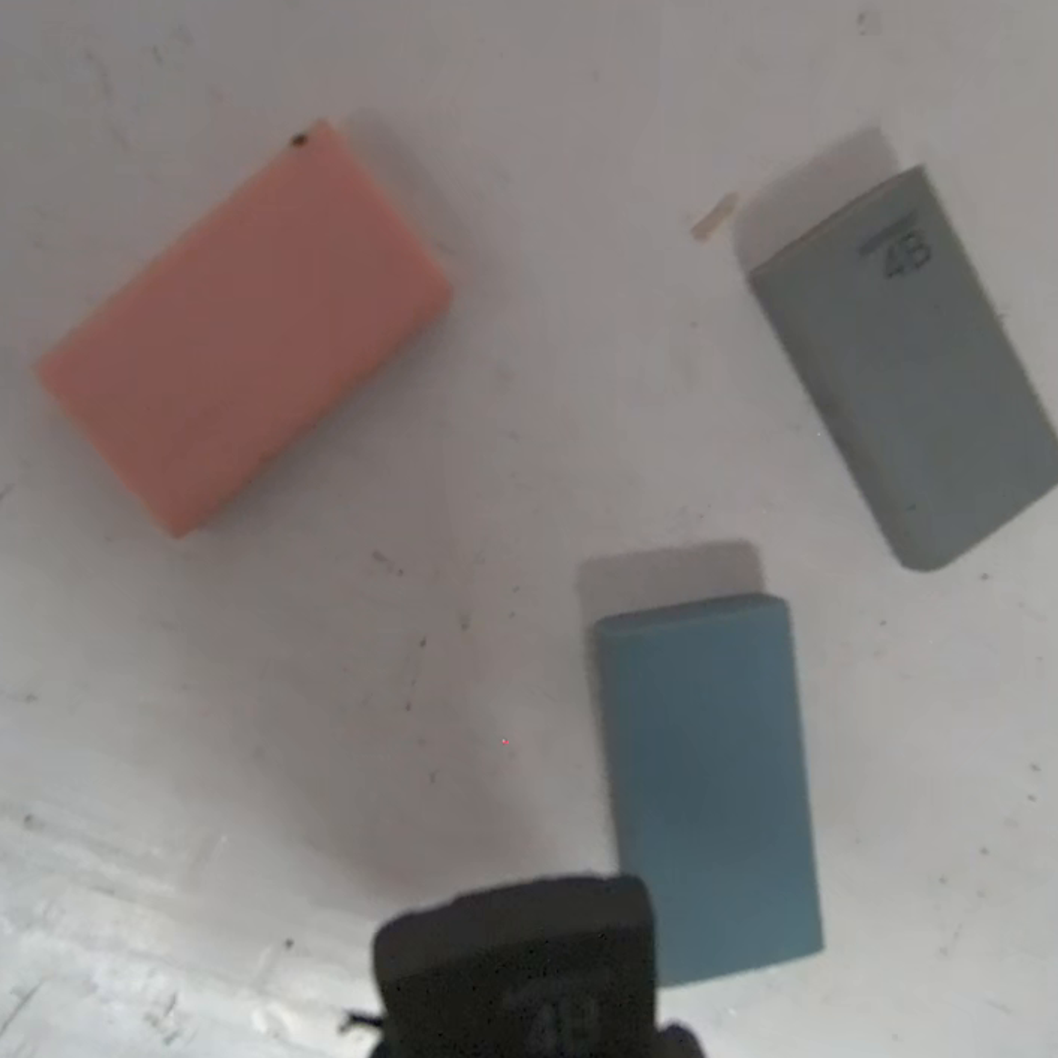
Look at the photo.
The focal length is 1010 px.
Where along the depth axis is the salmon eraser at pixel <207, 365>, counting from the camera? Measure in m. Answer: 0.118 m or so.
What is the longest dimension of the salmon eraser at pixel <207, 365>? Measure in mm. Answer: Looks like 44 mm.
